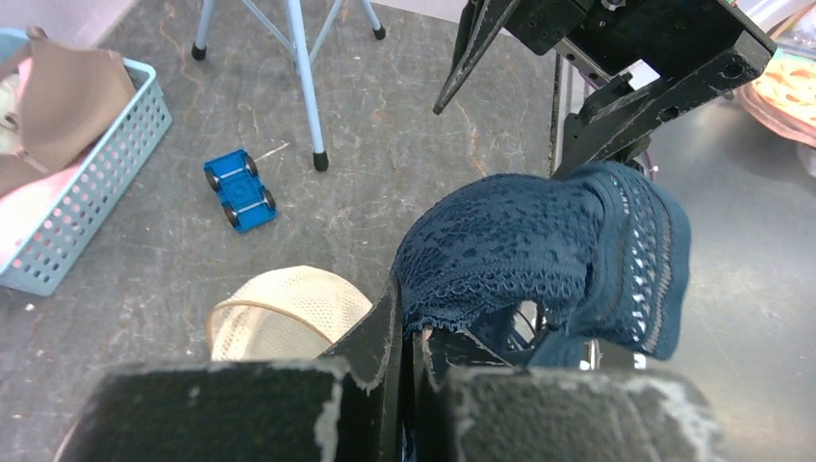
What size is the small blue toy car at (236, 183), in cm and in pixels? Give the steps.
Actual span ≈ 9.8 cm
Opposite edges: (222, 156), (259, 225)
Span in the image = √((259 - 222)² + (225 - 156)²) = 78 px
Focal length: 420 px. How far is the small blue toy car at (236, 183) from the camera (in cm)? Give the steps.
Distance from the camera = focal length · actual span / span in the image = 420 · 9.8 / 78 = 52.8 cm
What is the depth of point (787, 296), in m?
0.55
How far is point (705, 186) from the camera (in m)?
0.63
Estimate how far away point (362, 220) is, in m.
0.54
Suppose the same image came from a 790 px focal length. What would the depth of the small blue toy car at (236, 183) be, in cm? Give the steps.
Distance from the camera = focal length · actual span / span in the image = 790 · 9.8 / 78 = 99.3 cm
